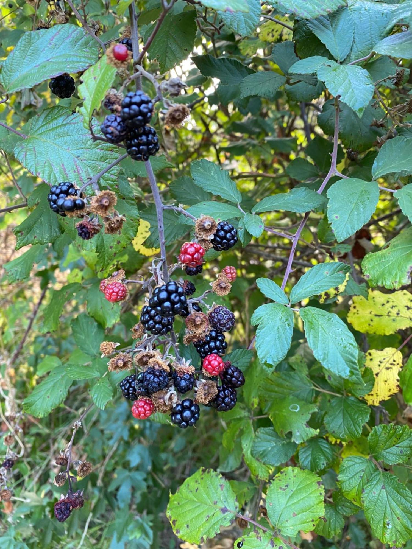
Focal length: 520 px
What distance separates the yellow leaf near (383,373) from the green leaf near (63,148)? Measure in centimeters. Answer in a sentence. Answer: I'd say 28 cm.
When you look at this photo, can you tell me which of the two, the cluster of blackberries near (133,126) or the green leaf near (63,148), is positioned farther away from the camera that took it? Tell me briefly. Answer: The green leaf, by depth.
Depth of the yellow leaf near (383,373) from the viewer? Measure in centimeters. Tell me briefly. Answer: Roughly 38 cm.
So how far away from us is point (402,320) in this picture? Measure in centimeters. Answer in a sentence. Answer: That's 39 cm.
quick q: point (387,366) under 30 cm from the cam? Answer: No
